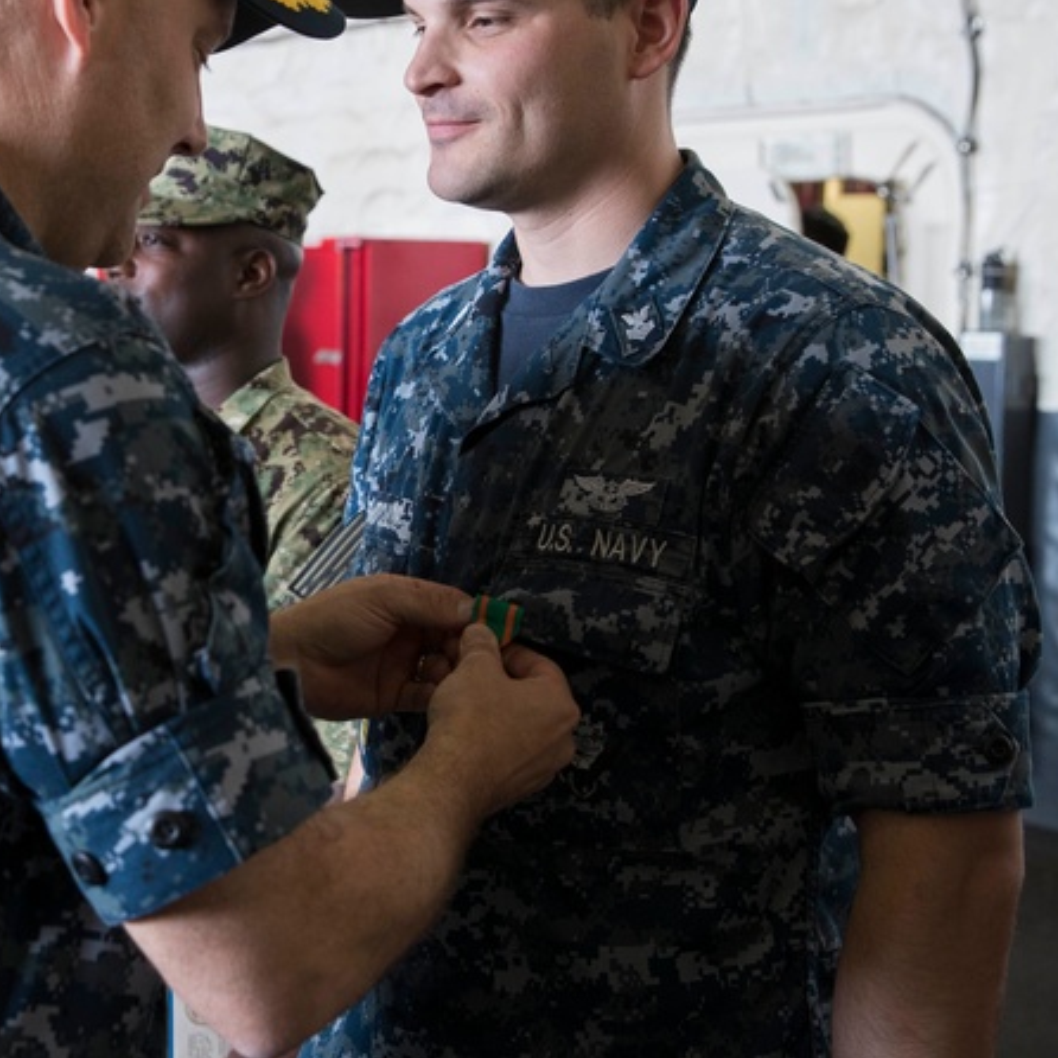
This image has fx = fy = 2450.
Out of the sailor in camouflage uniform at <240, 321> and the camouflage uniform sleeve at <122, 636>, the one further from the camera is the sailor in camouflage uniform.
